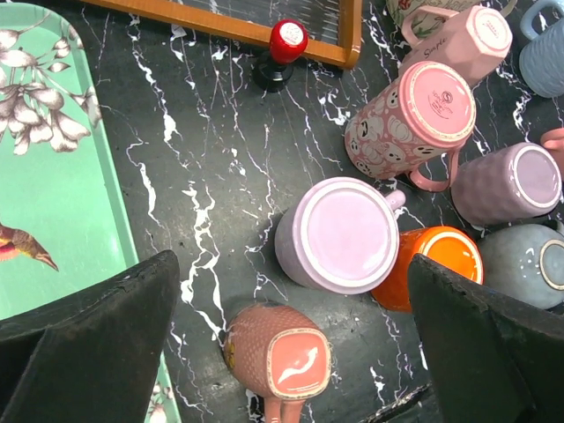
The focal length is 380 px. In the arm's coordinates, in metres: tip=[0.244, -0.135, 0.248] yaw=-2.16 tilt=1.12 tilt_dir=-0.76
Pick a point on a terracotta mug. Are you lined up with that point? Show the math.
Terracotta mug: at (278, 350)
Spot straight below the gripper: (212, 282)
Gap right in the picture: about 0.035 m
Gap up in the picture: about -0.051 m
Picture right, in the arm's axes = (cos(yaw), sin(yaw)) = (cos(-2.16), sin(-2.16)) = (-0.556, -0.831)
Picture up, in the arm's axes = (-sin(yaw), cos(yaw)) = (0.831, -0.556)
Move = gap right * picture right + gap up * picture up = 0.035 * (-0.556, -0.831) + (-0.051) * (0.831, -0.556) = (-0.062, -0.001) m
Goal = tip + move = (0.244, -0.135) + (-0.062, -0.001) = (0.182, -0.136) m
Distance to move = sqrt((-0.062)^2 + (-0.001)^2) = 0.062 m
Lined up (within 0.02 m)? 0.062 >= 0.02, so no
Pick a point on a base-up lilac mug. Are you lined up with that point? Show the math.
Base-up lilac mug: at (337, 229)
Spot straight below the gripper: (212, 282)
Gap right in the picture: about 0.091 m
Gap up in the picture: about 0.043 m
Picture right, in the arm's axes = (cos(yaw), sin(yaw)) = (cos(-2.16), sin(-2.16)) = (-0.556, -0.831)
Picture up, in the arm's axes = (-sin(yaw), cos(yaw)) = (0.831, -0.556)
Move = gap right * picture right + gap up * picture up = 0.091 * (-0.556, -0.831) + 0.043 * (0.831, -0.556) = (-0.015, -0.100) m
Goal = tip + move = (0.244, -0.135) + (-0.015, -0.100) = (0.229, -0.235) m
Distance to move = sqrt((-0.015)^2 + (-0.100)^2) = 0.101 m
Lined up (within 0.02 m)? 0.101 >= 0.02, so no
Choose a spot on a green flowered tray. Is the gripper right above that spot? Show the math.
Green flowered tray: at (31, 231)
Spot straight below the gripper: (212, 282)
Gap right in the picture: about -0.154 m
Gap up in the picture: about 0.039 m
Picture right, in the arm's axes = (cos(yaw), sin(yaw)) = (cos(-2.16), sin(-2.16)) = (-0.556, -0.831)
Picture up, in the arm's axes = (-sin(yaw), cos(yaw)) = (0.831, -0.556)
Move = gap right * picture right + gap up * picture up = -0.154 * (-0.556, -0.831) + 0.039 * (0.831, -0.556) = (0.118, 0.106) m
Goal = tip + move = (0.244, -0.135) + (0.118, 0.106) = (0.362, -0.029) m
Distance to move = sqrt(0.118^2 + 0.106^2) = 0.159 m
Lined up (within 0.02 m)? 0.159 >= 0.02, so no
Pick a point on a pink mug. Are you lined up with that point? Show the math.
Pink mug: at (412, 125)
Spot straight below the gripper: (212, 282)
Gap right in the picture: about 0.152 m
Gap up in the picture: about 0.135 m
Picture right, in the arm's axes = (cos(yaw), sin(yaw)) = (cos(-2.16), sin(-2.16)) = (-0.556, -0.831)
Picture up, in the arm's axes = (-sin(yaw), cos(yaw)) = (0.831, -0.556)
Move = gap right * picture right + gap up * picture up = 0.152 * (-0.556, -0.831) + 0.135 * (0.831, -0.556) = (0.028, -0.201) m
Goal = tip + move = (0.244, -0.135) + (0.028, -0.201) = (0.272, -0.336) m
Distance to move = sqrt(0.028^2 + (-0.201)^2) = 0.203 m
Lined up (within 0.02 m)? 0.203 >= 0.02, so no
